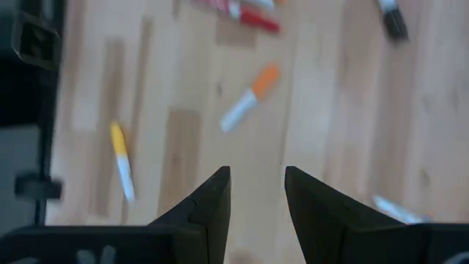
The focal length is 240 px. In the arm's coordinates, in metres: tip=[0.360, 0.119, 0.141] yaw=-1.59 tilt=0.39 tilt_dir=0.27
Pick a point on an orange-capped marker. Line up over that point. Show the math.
Orange-capped marker: pixel (249, 99)
Going straight down, the gripper lands at: (261, 152)
Offset right in the image ≈ -0.012 m
Offset up in the image ≈ 0.057 m
Image right, in the arm's axes = (cos(yaw), sin(yaw)) = (cos(-1.59), sin(-1.59)) = (-0.019, -1.000)
Image up, in the arm's axes = (-sin(yaw), cos(yaw)) = (1.000, -0.019)
Move = offset right × image right + offset up × image up = -0.012 × (-0.019, -1.000) + 0.057 × (1.000, -0.019) = (0.057, 0.011) m
Target = tip + move = (0.360, 0.119) + (0.057, 0.011) = (0.417, 0.130) m
Distance to move = √(0.057² + 0.011²) = 0.058 m
Lined up to begin with (within 0.02 m)? 0.058 ≥ 0.02, so no
